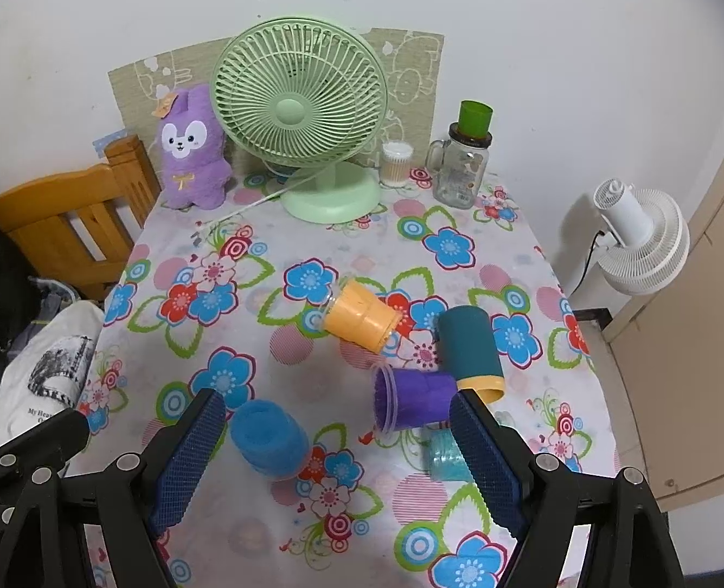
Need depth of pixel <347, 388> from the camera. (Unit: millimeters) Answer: 366 mm
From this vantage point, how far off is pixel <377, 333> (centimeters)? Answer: 35.8 cm
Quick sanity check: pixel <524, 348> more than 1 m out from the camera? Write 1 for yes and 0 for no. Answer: 0
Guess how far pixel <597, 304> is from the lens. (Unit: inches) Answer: 48.0 in
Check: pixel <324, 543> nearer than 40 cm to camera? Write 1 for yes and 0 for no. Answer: 1
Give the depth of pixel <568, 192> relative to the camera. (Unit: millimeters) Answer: 724 mm
